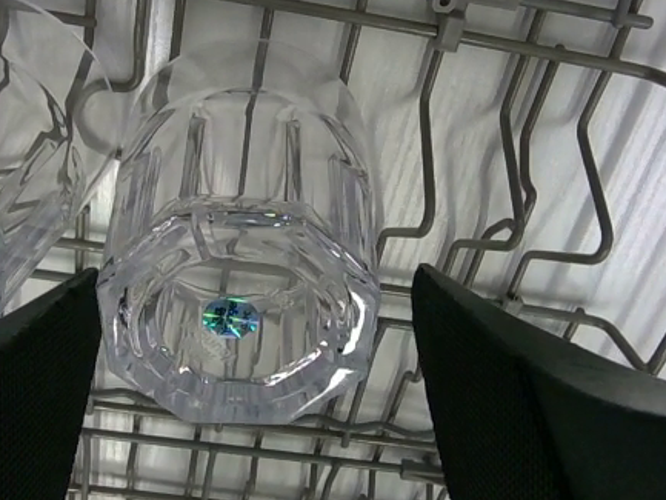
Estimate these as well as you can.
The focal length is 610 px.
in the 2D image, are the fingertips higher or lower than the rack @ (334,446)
higher
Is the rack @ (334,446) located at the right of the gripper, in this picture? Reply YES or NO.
YES
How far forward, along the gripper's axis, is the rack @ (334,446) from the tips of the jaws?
0.012 metres
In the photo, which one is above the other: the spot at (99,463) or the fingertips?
the fingertips
